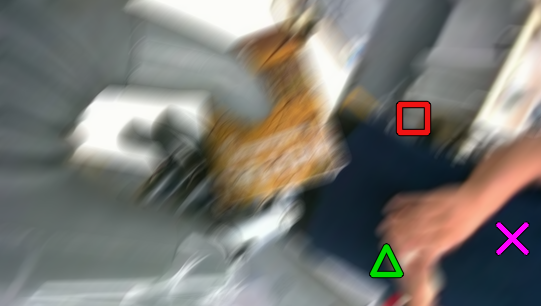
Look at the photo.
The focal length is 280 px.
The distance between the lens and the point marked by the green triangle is 1.7 feet.
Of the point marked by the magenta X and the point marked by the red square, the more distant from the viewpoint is the point marked by the red square.
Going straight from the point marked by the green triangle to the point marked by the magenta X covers 0.7 feet.
